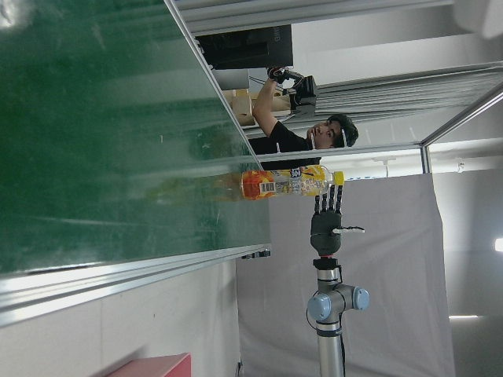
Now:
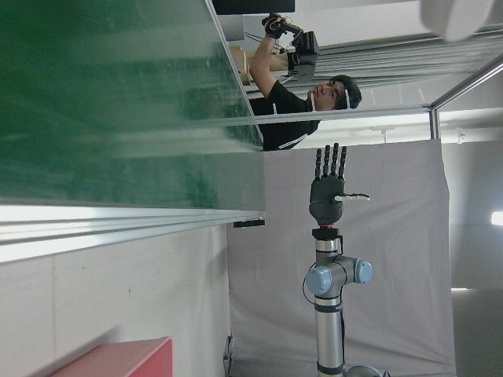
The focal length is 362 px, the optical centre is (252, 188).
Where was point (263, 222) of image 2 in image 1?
[269, 253]
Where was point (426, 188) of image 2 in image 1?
[420, 219]
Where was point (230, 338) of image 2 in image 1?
[240, 364]
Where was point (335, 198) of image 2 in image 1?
[333, 230]
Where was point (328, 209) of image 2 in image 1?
[327, 241]
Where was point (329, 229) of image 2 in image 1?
[329, 259]
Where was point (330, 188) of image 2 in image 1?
[329, 222]
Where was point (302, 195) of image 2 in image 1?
[305, 226]
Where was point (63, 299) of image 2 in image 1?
[107, 320]
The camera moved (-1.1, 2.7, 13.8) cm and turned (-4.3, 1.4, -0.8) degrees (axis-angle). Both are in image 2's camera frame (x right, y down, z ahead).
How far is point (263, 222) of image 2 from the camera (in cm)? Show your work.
Same point in image 1: (269, 253)
Lens distortion: small
With the camera's turn undone = (269, 253) rotated by (4.3, -1.4, 0.8) degrees = (259, 225)
Parallax in x = 259 - 263 = -4 px, too small to triangulate
Estimated depth ≈ 138.0 cm
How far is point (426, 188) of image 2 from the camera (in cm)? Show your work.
Same point in image 1: (420, 219)
Lens distortion: small
With the camera's turn undone = (420, 219) rotated by (4.3, -1.4, 0.8) degrees = (409, 194)
Parallax in x = 409 - 426 = -17 px
Pixels from centre = 409 - 252 = 157 px
Depth = (focal length * move right - pixels from centre * move ahead) / parallax = (362 * (-1.1) - 157 * 13.8) / (-17) = (-398.2 - 2166.6) / (-17) = -2564.8 / (-17) = 150.9 cm
